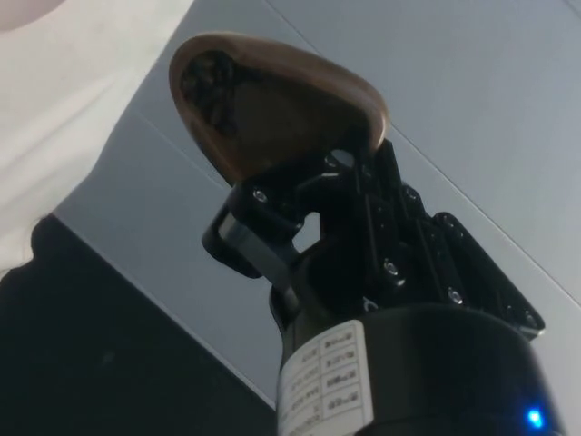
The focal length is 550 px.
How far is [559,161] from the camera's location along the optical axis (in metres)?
1.082

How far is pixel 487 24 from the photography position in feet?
3.373

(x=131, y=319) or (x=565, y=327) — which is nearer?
(x=565, y=327)

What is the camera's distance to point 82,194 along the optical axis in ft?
4.526

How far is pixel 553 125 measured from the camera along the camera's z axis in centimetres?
106.3

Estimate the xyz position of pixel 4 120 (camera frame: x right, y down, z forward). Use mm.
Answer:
(-232, -87, 448)

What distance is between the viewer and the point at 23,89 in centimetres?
43.6

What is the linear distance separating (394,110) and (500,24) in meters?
0.241

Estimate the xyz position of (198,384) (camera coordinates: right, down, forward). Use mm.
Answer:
(-242, 403, 1428)

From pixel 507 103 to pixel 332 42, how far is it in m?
0.356

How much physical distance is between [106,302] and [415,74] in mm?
907

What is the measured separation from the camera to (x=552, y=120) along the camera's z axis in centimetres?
106.0

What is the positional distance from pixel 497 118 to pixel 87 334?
40.55 inches

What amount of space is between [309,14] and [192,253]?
631 mm

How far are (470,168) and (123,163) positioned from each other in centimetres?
78.7

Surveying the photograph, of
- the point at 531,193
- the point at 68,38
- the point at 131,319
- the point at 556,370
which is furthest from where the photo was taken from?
the point at 131,319

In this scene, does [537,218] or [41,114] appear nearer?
[41,114]

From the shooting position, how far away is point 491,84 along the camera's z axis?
1061 mm

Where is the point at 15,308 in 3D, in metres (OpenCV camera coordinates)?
(-0.622, 0.180, 1.254)

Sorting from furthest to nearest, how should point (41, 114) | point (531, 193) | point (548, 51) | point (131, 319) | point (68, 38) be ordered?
point (131, 319)
point (531, 193)
point (548, 51)
point (41, 114)
point (68, 38)

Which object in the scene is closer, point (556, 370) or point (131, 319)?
point (556, 370)

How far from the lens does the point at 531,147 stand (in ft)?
3.560

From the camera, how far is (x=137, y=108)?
4.134 ft
